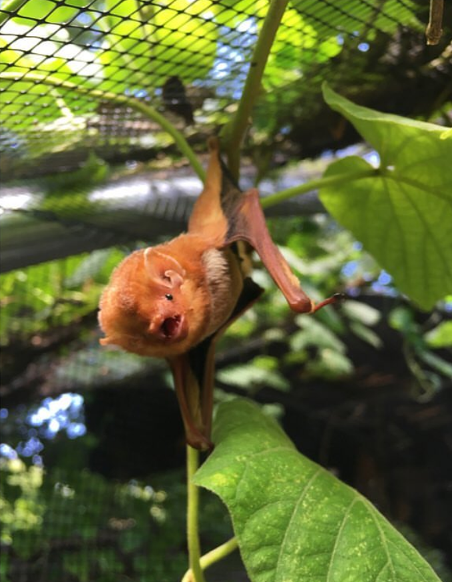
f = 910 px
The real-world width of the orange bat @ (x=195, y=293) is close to 58 mm.
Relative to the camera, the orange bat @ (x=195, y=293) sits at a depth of 266 mm.
